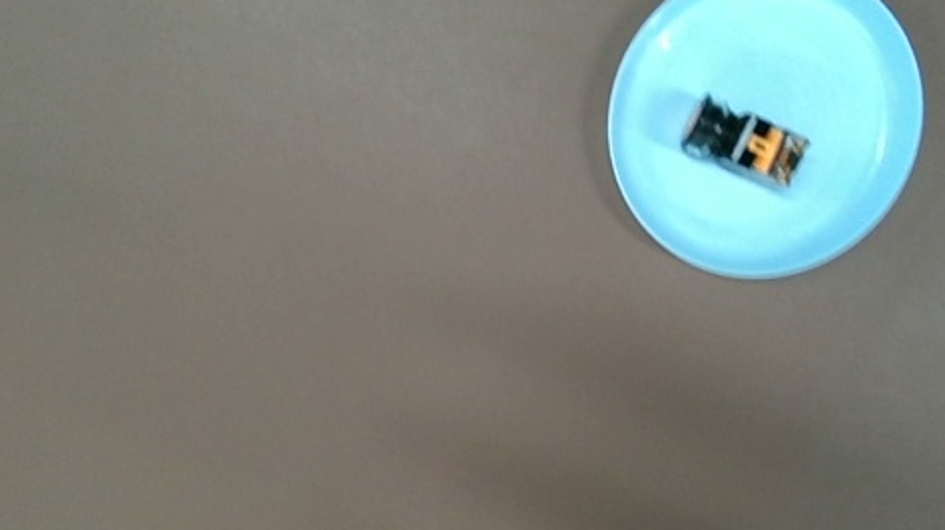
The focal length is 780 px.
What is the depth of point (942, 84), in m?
0.47
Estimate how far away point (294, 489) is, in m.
0.55
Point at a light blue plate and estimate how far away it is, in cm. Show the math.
Position in the image: (782, 38)
Endpoints: (609, 118), (922, 118)
Span in the image = 922 − 609 = 313 px
Physical span ≈ 18.6 cm
Distance = focal length × physical span ÷ span in the image = 780 × 18.6 ÷ 313 = 46.4 cm
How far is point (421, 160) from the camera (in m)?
0.50
